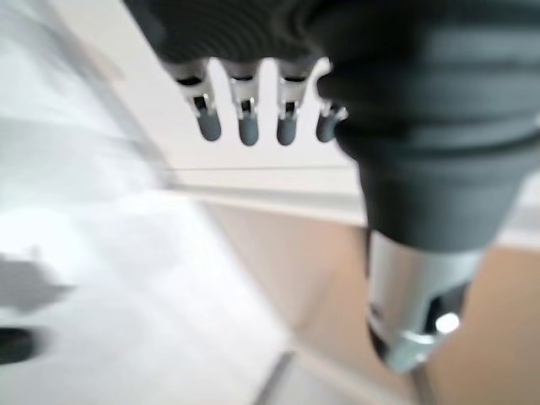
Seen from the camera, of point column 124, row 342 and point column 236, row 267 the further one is point column 236, row 267.
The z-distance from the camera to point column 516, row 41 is 0.043 metres.
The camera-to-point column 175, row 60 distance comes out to 0.084 metres.
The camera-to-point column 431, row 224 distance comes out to 0.064 metres.
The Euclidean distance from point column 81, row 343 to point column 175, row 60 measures 0.791 metres.
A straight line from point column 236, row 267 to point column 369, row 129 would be 0.917 metres long.
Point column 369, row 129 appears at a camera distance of 0.060 metres.
